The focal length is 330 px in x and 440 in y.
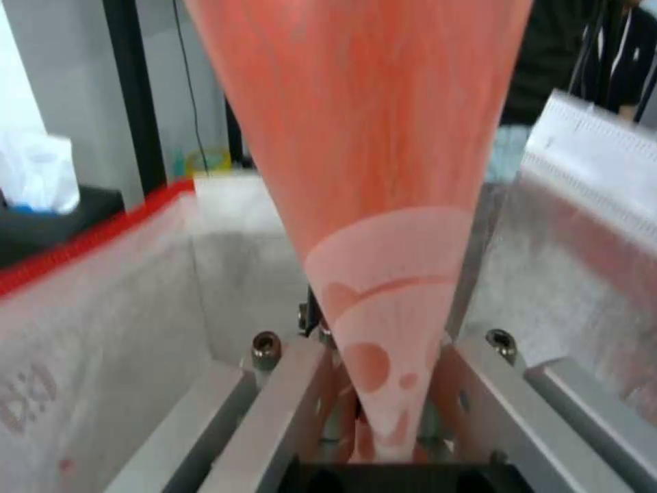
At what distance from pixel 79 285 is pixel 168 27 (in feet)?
2.93

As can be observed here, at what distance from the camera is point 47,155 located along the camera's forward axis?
0.51 m

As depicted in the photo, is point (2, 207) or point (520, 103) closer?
point (2, 207)

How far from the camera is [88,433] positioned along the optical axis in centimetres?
17.8

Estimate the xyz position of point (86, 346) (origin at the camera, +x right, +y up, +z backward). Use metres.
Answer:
(-0.122, -0.037, -0.165)

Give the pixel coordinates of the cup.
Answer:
(373, 205)

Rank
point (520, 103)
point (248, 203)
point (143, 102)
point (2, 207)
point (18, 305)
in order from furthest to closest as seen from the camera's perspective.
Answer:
point (520, 103) > point (143, 102) > point (2, 207) > point (248, 203) > point (18, 305)

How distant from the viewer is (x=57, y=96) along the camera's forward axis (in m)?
0.60

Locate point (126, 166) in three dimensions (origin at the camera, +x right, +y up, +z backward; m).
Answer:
(-0.483, 0.142, -0.783)

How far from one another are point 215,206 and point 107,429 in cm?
11.2

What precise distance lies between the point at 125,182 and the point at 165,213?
2.398 ft

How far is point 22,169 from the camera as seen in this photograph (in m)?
0.51

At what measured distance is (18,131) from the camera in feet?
1.64

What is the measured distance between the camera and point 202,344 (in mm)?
227

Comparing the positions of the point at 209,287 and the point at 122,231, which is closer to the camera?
the point at 122,231

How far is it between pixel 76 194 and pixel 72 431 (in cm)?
46.6

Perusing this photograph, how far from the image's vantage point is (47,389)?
0.16 metres

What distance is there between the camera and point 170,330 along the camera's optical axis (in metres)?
0.20
